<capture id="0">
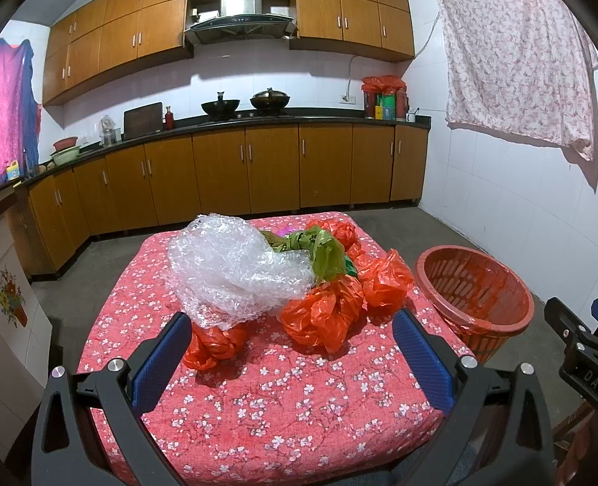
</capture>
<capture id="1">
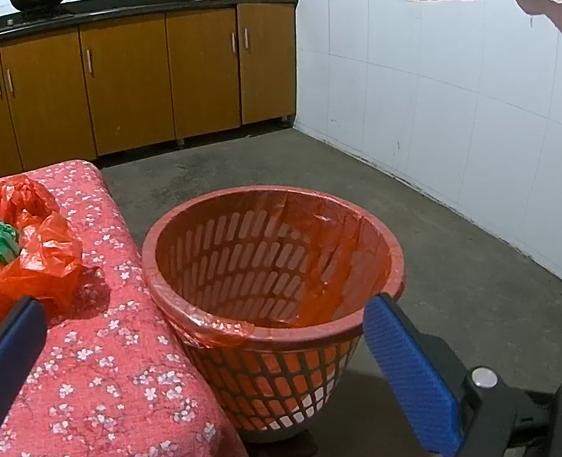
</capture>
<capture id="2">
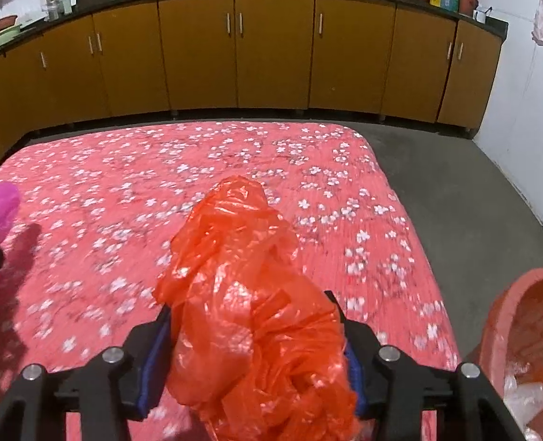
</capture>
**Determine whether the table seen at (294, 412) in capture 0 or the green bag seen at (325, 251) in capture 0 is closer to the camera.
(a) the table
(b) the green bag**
a

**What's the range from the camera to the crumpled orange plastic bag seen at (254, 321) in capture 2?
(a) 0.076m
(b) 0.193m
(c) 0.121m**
a

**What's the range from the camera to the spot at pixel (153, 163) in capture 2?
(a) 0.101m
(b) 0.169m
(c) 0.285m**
c

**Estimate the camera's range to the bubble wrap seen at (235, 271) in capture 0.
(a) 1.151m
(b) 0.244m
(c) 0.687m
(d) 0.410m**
b

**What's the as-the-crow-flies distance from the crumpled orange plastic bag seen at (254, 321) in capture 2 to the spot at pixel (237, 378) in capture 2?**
0.017m

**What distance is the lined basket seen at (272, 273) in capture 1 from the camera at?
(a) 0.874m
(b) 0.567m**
b

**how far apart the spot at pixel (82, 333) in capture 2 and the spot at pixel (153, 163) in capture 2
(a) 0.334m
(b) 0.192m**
b

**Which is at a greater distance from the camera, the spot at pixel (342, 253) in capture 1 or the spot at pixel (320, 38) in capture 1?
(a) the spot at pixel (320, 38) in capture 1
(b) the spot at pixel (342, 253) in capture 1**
a

